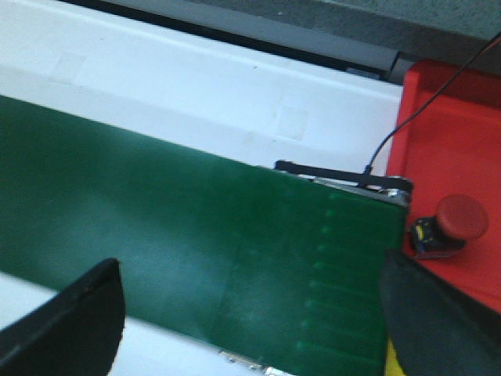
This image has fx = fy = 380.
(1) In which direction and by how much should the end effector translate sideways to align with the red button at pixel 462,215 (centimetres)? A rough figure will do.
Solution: Close to 16 centimetres right.
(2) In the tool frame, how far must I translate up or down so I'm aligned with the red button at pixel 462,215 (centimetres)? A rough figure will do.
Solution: Move the gripper 6 centimetres down.
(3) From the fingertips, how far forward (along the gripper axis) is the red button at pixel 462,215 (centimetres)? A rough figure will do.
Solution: Approximately 17 centimetres.
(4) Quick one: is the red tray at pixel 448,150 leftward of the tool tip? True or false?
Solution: false
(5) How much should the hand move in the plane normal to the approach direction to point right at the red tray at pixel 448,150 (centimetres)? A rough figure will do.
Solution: Go 21 centimetres right and 4 centimetres down.
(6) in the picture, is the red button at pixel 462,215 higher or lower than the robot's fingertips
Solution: The red button at pixel 462,215 is higher in the picture.
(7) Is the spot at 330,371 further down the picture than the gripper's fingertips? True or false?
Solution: True.
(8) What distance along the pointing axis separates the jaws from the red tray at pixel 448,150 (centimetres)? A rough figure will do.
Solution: Roughly 30 centimetres.
